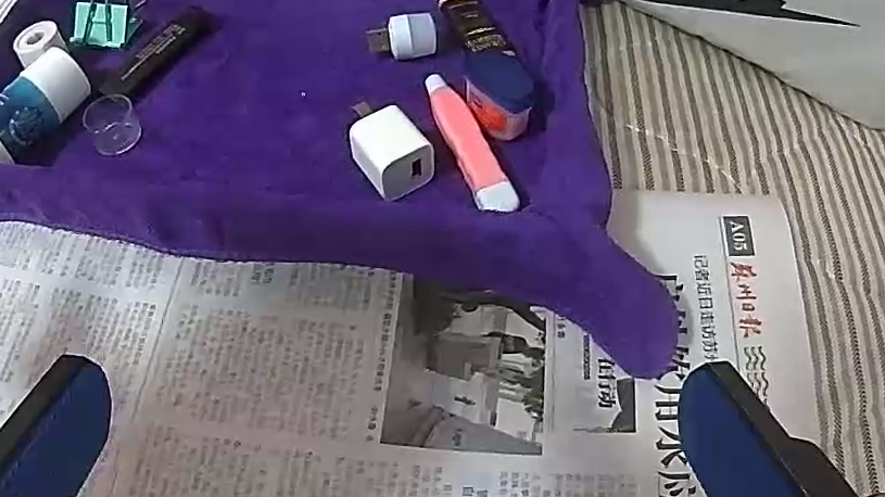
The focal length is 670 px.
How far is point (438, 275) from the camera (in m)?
0.269
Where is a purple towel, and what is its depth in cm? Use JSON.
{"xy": [260, 130], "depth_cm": 32.4}
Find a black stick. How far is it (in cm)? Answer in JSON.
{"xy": [159, 50], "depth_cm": 35.0}
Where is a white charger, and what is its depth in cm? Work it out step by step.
Location: (391, 151)
Endpoints: (365, 113), (418, 189)
Size in pixels = sqrt((418 - 365)**2 + (189 - 113)**2) = 93 px
Actual size ~ 4.0 cm
Depth = focal length * actual size / size in pixels = 670 * 4.0 / 93 = 28.8 cm
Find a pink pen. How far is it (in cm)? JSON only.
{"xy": [471, 139], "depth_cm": 30.0}
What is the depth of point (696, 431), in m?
0.098
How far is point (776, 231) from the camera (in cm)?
26.5
